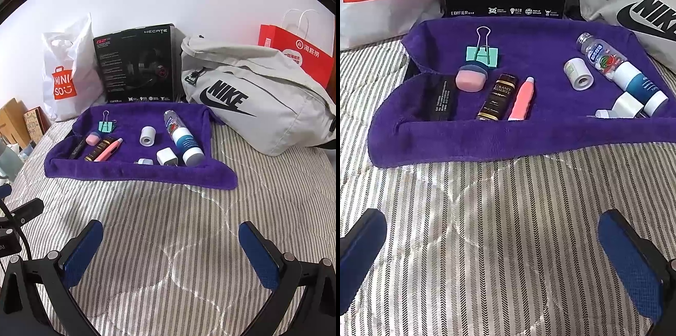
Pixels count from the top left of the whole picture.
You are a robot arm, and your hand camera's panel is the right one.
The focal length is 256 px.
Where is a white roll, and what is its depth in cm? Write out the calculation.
Pixel: (579, 74)
Edges: (570, 59), (586, 89)
Size in pixels = sqrt((586 - 570)^2 + (89 - 59)^2) = 34 px
True size ≈ 4.1 cm
Depth = focal length * true size / size in pixels = 256 * 4.1 / 34 = 30.9 cm
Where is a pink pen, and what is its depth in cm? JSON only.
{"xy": [522, 99], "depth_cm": 27.5}
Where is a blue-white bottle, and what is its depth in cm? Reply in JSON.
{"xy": [642, 89], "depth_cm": 27.0}
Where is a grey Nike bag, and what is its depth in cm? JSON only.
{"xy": [672, 16], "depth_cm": 28.6}
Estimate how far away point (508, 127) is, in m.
0.229
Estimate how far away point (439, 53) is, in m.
0.340
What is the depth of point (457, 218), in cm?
21.3
